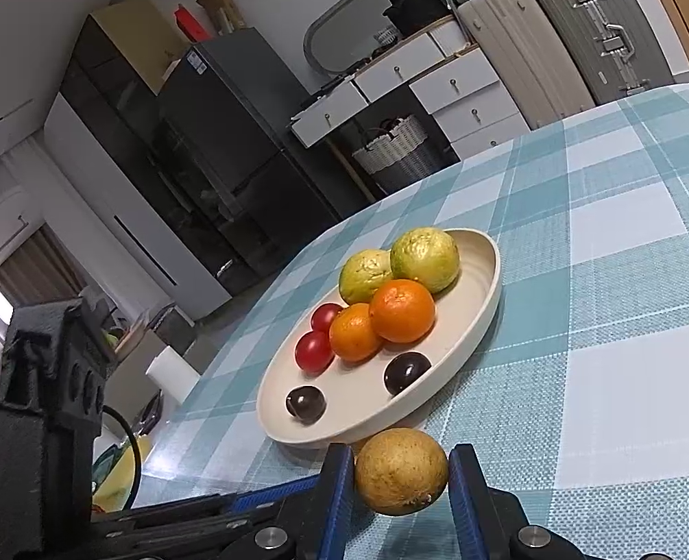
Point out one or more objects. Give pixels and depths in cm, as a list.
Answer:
- table (687, 305): 14.3 cm
- plate (476, 321): 19.4 cm

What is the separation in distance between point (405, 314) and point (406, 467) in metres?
0.145

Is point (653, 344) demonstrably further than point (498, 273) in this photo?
No

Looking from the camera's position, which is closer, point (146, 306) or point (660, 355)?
point (660, 355)

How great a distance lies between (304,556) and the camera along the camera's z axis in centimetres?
6.9

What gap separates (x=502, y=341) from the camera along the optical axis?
0.699ft

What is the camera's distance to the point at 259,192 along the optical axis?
2280mm

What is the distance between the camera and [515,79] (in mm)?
1409

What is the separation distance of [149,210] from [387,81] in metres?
2.046

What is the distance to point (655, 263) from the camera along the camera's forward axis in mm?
177

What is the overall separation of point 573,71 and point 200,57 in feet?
5.552

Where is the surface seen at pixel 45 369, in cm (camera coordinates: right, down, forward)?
(-10.1, 2.4, 11.3)

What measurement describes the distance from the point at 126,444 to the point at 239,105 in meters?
1.756

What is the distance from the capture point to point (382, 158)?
185.2 cm

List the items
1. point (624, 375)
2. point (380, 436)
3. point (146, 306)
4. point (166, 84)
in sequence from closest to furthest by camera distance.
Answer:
point (380, 436)
point (624, 375)
point (166, 84)
point (146, 306)

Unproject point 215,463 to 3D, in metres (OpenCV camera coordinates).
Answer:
(-0.115, 0.151, 0.325)

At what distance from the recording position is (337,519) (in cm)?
8.3

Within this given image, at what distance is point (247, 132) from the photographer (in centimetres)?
204.8
